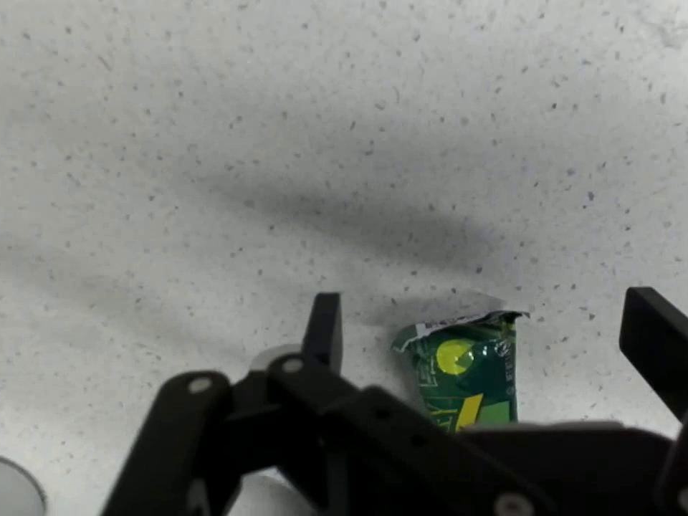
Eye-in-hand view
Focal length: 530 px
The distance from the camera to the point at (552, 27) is 17.1 centimetres.
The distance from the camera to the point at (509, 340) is 20.4 centimetres.
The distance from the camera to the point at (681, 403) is 12.5 centimetres.
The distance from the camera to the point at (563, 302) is 20.4 centimetres.
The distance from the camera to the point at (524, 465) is 8.4 centimetres.
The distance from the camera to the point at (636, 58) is 16.9 centimetres.
